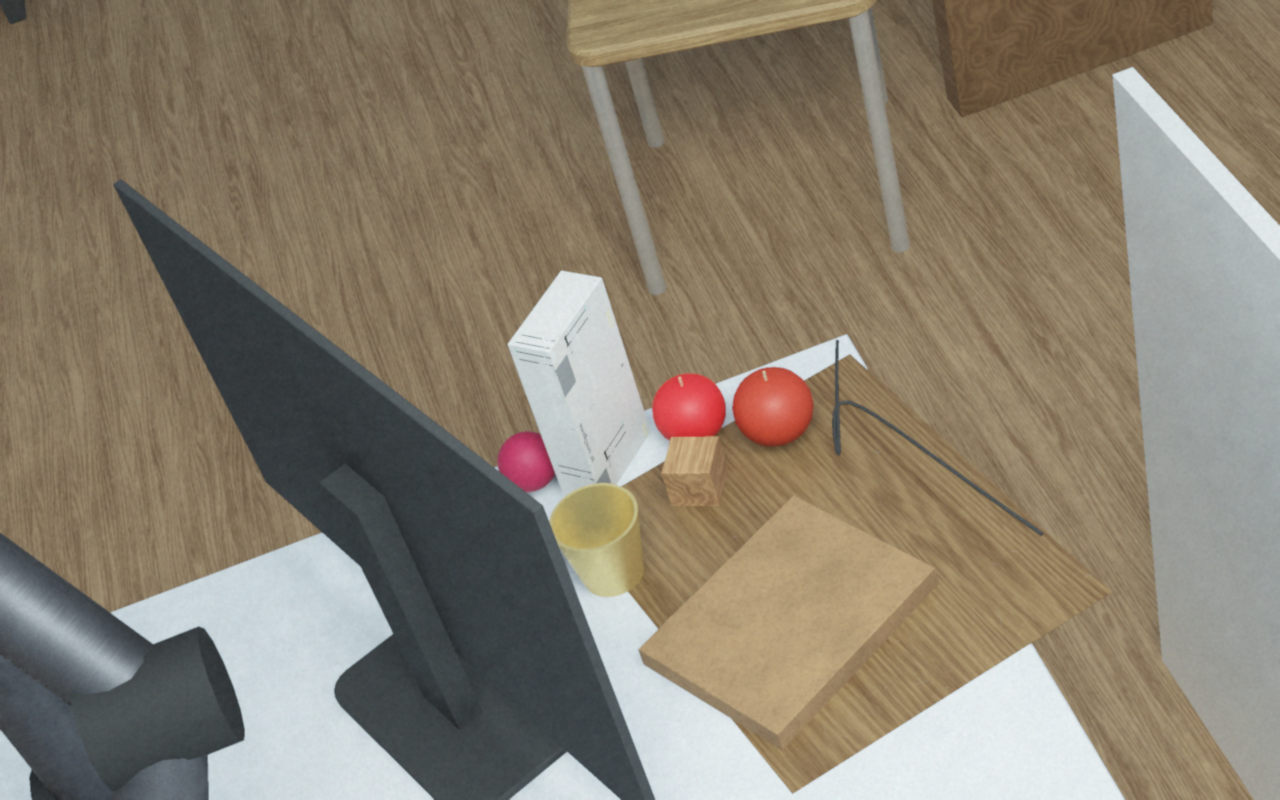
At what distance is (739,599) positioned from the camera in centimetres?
172.0

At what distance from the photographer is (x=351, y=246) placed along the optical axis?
3.422m

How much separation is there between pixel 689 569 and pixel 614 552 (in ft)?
0.280

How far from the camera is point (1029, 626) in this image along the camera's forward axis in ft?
5.441

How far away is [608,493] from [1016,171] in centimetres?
157.6

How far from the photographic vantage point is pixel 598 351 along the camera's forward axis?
1.809m

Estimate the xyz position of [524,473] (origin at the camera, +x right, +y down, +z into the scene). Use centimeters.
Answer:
(-10.6, 6.7, 186.5)

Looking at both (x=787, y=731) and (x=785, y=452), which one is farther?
(x=785, y=452)

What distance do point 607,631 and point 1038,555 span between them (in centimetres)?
37.3

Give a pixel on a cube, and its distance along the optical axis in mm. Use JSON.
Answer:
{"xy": [695, 471], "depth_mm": 1808}

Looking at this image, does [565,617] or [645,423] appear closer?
[565,617]

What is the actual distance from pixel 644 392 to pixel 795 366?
106.5 cm

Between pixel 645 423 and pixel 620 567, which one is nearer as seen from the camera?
pixel 620 567

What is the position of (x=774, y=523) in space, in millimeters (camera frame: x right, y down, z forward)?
(117, 108, 1773)

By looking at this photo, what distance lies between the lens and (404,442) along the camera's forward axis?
1398mm

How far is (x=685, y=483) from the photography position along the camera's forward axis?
5.972ft

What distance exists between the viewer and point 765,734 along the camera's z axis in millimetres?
1629

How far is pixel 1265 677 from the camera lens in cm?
208.3
